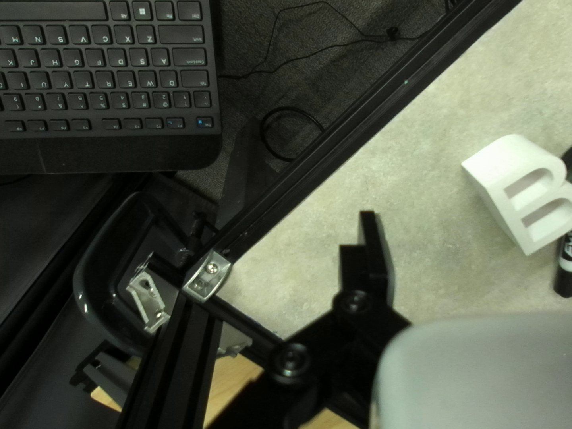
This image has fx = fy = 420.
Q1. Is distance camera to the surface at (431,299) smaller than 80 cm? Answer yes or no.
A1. yes

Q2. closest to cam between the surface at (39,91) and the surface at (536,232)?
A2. the surface at (536,232)

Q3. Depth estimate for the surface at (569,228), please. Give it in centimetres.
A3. 25.8 cm

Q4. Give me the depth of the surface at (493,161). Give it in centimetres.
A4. 25.8 cm

